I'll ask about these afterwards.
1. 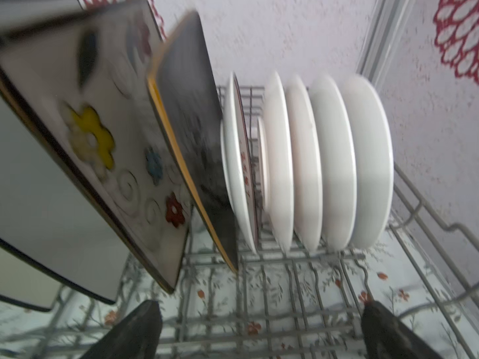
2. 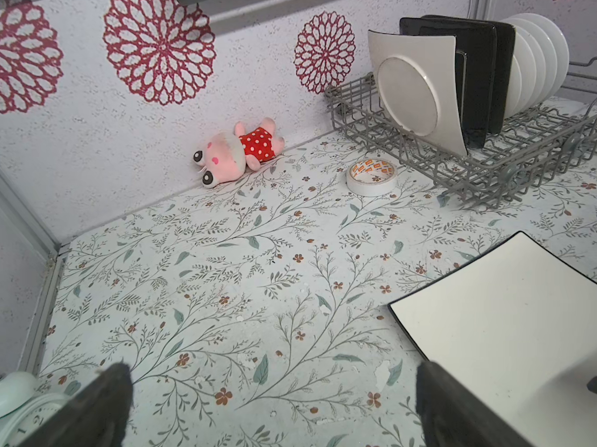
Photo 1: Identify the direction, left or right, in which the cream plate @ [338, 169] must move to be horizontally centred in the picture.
left
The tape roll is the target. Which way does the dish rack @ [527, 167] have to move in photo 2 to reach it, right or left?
left
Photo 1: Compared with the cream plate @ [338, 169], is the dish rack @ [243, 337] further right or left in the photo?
left
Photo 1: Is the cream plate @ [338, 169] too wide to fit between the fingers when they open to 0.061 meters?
no
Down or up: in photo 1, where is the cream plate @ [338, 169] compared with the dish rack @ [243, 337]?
up
